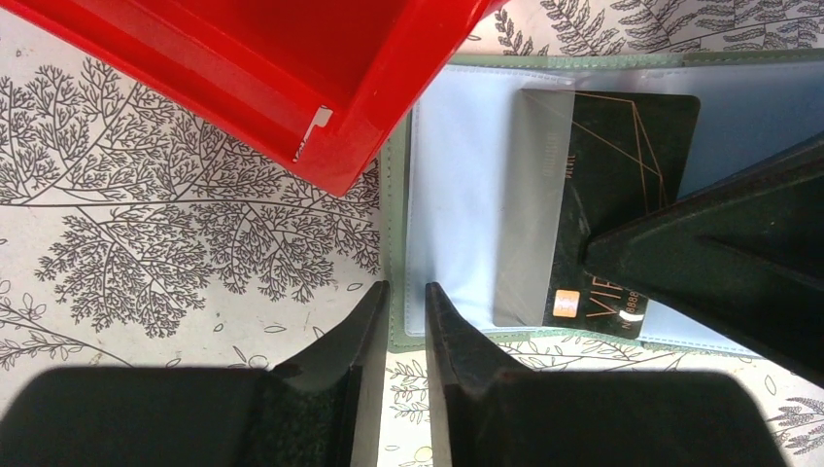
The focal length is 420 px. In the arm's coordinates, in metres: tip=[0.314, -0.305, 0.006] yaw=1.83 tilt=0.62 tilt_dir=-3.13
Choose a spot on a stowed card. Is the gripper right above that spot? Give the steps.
Stowed card: pixel (631, 136)
Going straight down, the gripper lands at: (407, 288)
Offset right in the picture ≈ 0.075 m
Offset up in the picture ≈ 0.054 m
Picture right, in the arm's axes = (cos(yaw), sin(yaw)) = (cos(1.83), sin(1.83)) = (-0.256, 0.967)
Picture up, in the arm's axes = (-sin(yaw), cos(yaw)) = (-0.967, -0.256)
Move = offset right × picture right + offset up × picture up = 0.075 × (-0.256, 0.967) + 0.054 × (-0.967, -0.256) = (-0.071, 0.059) m
Target = tip + move = (0.314, -0.305) + (-0.071, 0.059) = (0.243, -0.246) m
Length of the move = √((-0.071)² + 0.059²) = 0.092 m
Lined up (within 0.02 m)? 0.092 ≥ 0.02, so no
